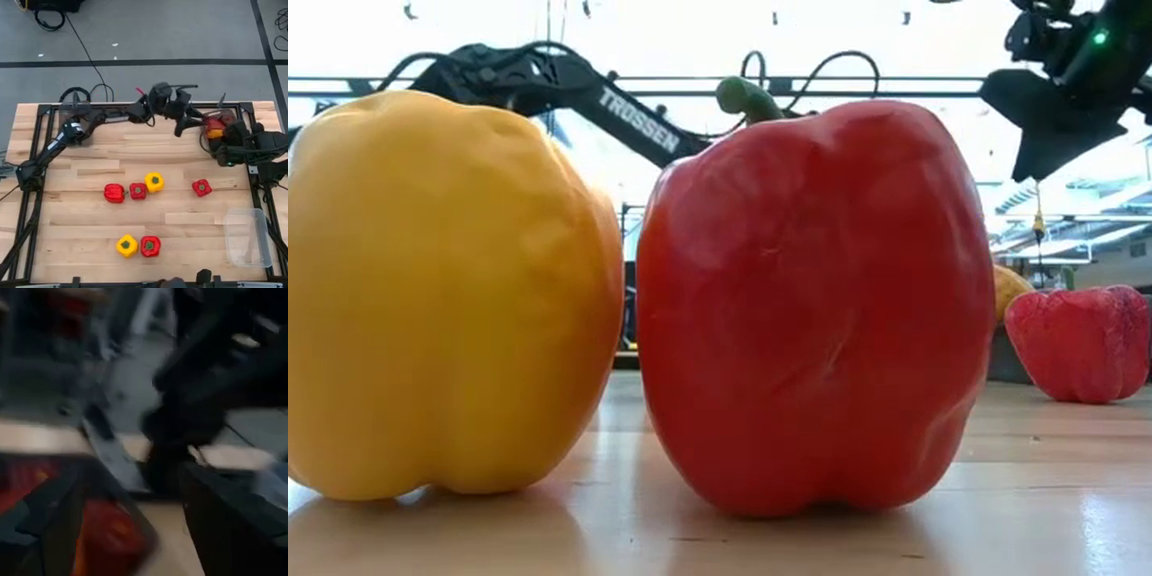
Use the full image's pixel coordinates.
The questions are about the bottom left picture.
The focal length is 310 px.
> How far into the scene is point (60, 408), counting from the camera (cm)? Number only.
215.3
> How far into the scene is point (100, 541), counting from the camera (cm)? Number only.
21.3
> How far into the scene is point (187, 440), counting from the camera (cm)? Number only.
39.5
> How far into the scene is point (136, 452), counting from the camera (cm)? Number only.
45.5
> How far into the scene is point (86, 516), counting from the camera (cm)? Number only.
21.7
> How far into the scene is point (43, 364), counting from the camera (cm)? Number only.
266.0
